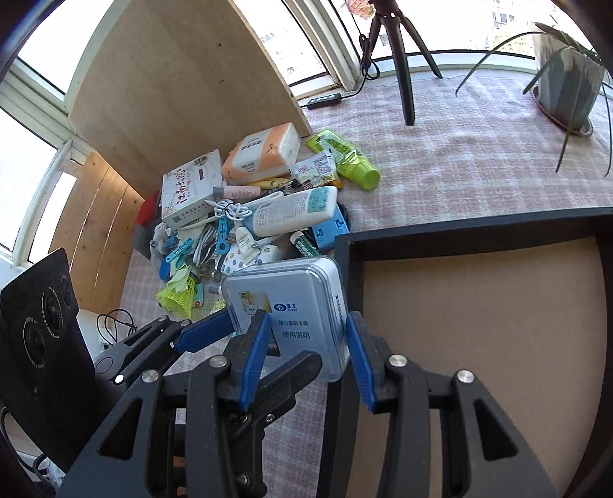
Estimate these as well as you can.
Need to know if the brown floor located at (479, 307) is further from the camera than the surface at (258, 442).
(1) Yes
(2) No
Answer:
1
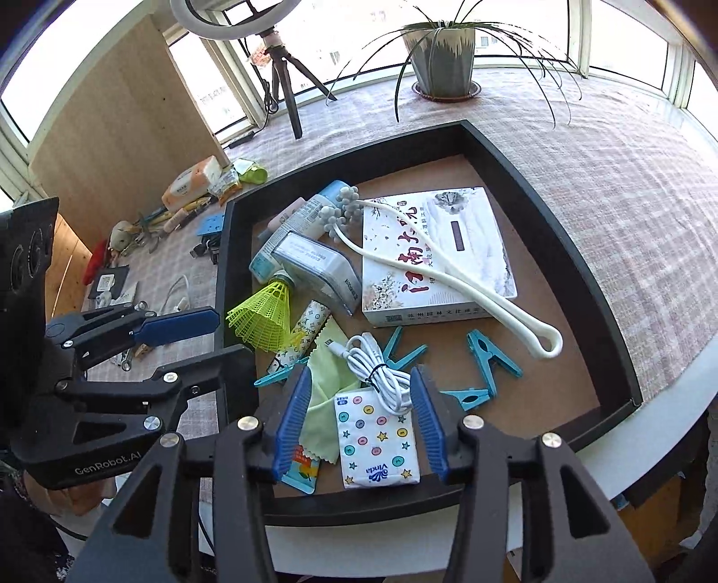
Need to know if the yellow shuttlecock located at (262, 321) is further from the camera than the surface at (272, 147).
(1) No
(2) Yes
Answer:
1
